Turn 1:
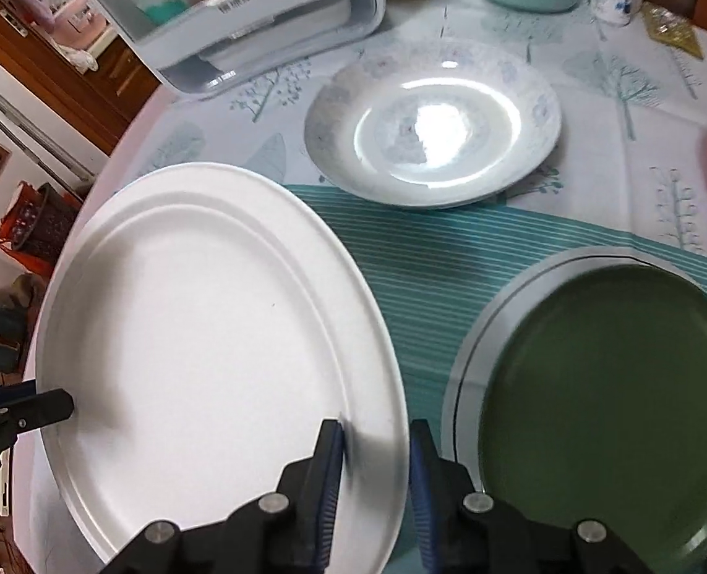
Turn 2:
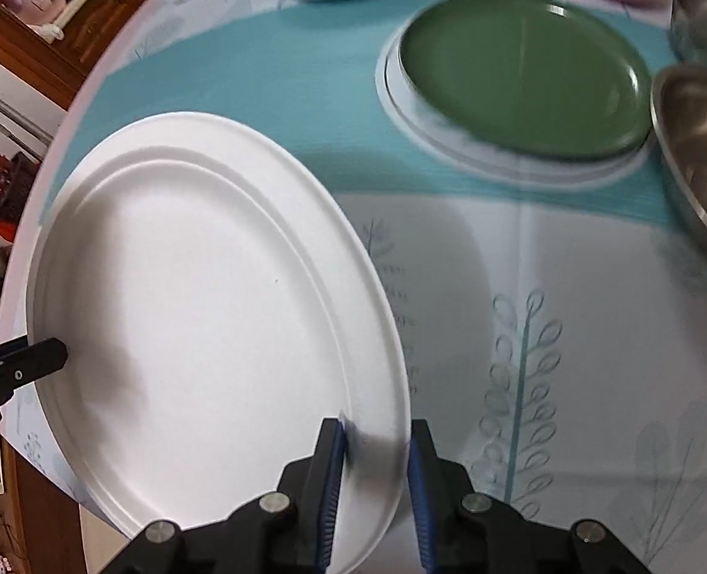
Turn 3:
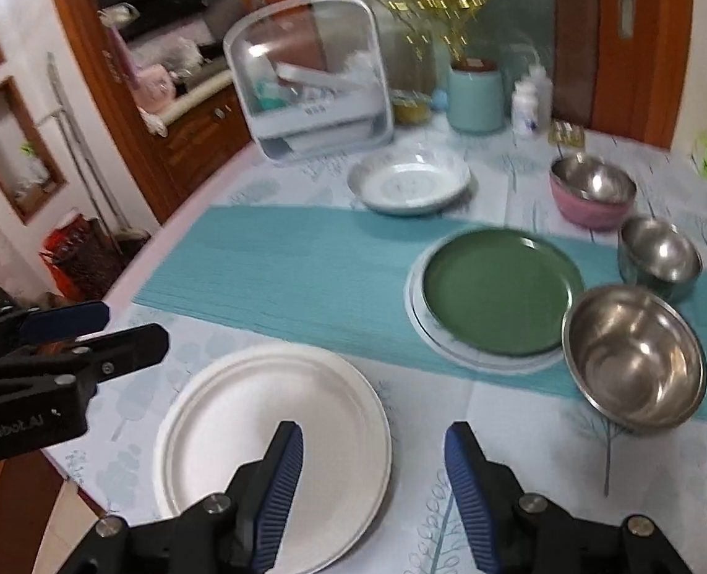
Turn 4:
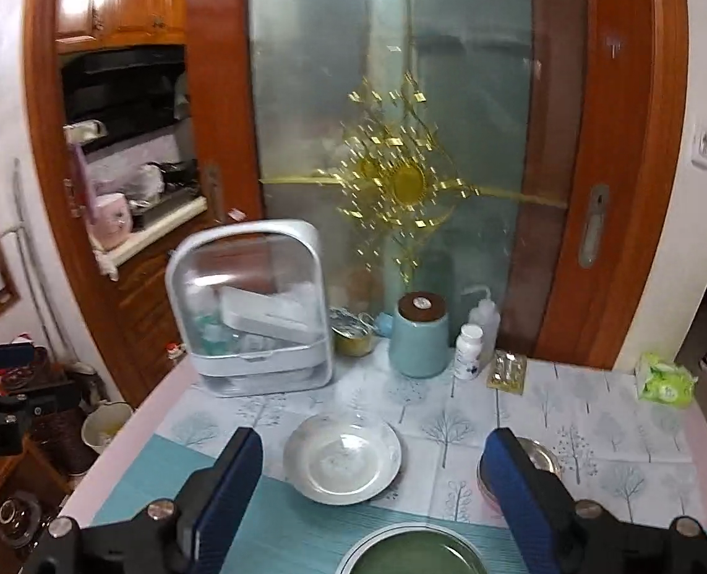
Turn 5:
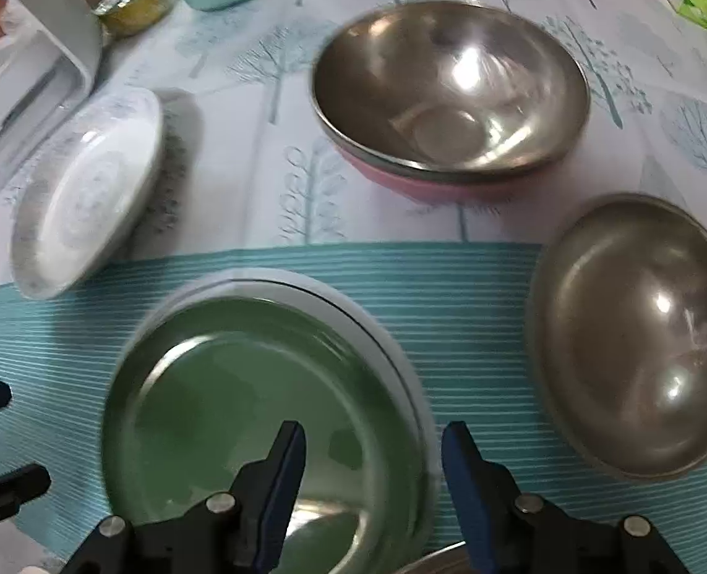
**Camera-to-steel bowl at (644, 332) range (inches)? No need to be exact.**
5

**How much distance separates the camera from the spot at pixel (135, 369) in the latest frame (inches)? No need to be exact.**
7

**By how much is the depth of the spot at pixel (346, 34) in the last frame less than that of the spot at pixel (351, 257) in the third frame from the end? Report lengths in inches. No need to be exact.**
12

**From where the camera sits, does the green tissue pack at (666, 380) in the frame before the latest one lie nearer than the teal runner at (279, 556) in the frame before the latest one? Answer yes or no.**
No

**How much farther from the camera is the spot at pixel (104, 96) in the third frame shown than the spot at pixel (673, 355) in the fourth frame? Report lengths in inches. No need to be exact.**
15

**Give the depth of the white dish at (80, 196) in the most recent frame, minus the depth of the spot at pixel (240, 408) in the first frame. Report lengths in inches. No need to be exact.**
4

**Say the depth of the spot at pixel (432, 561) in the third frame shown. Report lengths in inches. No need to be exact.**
9

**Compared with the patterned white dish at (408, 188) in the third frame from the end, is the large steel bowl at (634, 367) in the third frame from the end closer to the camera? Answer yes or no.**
Yes

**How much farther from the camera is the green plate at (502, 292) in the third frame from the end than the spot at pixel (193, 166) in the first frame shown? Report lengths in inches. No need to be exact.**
10

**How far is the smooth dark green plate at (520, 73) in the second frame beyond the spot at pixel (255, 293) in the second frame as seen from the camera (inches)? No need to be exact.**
3

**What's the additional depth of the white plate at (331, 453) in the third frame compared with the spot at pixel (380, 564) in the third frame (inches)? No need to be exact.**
3

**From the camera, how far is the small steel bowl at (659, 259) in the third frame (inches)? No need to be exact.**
13

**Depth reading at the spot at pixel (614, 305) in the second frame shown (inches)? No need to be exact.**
6

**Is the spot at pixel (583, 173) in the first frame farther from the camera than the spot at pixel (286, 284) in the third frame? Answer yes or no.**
No

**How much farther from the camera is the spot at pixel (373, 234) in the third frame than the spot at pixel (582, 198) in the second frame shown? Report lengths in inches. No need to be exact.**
12

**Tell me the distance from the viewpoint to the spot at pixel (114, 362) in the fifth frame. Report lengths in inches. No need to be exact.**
8

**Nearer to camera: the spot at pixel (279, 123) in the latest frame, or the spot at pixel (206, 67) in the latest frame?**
spot at pixel (279, 123) in the latest frame

